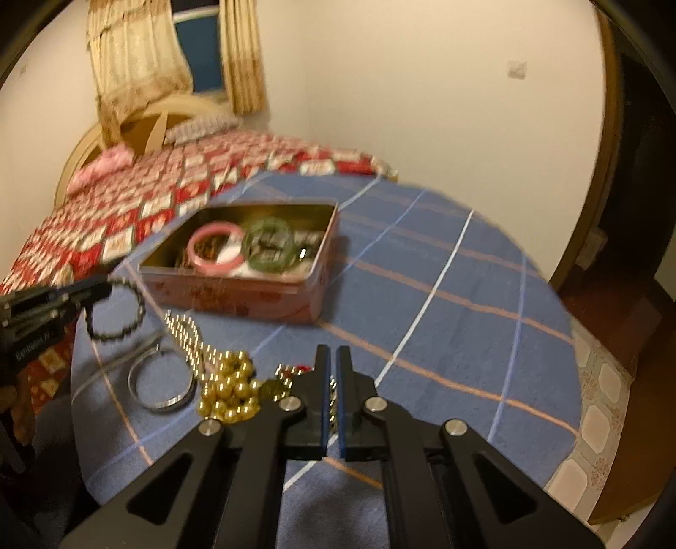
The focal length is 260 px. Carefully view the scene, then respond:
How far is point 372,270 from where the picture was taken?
27.3 cm

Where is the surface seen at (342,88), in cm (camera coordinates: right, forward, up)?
(10.0, 161.6, 160.0)

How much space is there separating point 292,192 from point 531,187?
1.161 metres

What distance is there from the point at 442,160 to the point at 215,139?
1.424 meters

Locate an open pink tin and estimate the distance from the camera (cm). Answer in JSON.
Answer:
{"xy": [254, 302], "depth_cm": 21.4}

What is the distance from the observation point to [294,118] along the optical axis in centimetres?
220.7

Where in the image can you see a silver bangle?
(163, 387)

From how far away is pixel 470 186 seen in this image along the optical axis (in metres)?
1.201

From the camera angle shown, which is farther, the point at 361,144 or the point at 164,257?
the point at 361,144

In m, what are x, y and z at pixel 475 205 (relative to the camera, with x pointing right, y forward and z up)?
(0.813, 1.224, 0.459)

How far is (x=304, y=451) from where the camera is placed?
67 millimetres

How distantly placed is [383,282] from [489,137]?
1.258 meters

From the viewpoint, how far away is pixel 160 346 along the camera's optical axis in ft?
0.666

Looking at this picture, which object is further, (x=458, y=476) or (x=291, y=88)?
(x=291, y=88)

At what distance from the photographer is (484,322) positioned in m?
0.204

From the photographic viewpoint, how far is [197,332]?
0.214 m

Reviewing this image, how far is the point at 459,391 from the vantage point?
160mm

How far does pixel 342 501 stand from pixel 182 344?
182 mm

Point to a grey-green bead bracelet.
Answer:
[121,317]
